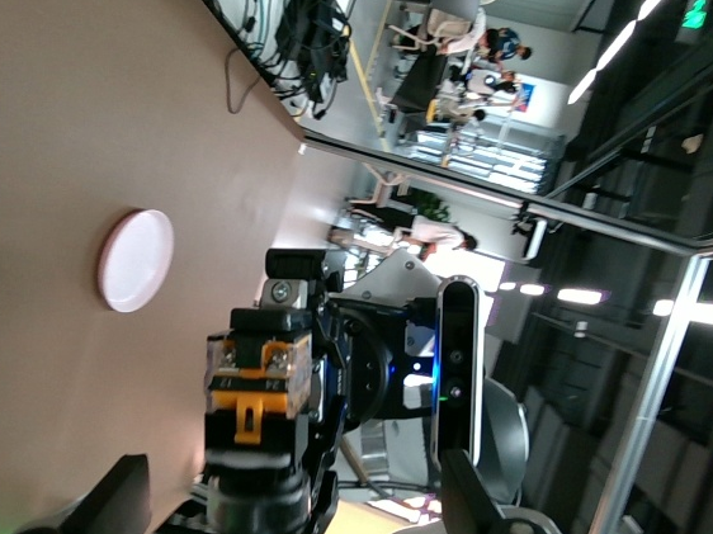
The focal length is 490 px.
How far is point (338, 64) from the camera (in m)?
1.375
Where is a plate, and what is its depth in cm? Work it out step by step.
Location: (138, 250)
Edges: (118, 311), (152, 210)
Span in pixels = sqrt((152 - 118)^2 + (311 - 210)^2) = 107 px
True span: about 18.5 cm
Depth = focal length * true span / span in pixels = 490 * 18.5 / 107 = 84.7 cm
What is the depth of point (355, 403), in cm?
30.0
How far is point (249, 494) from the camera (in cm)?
17.8
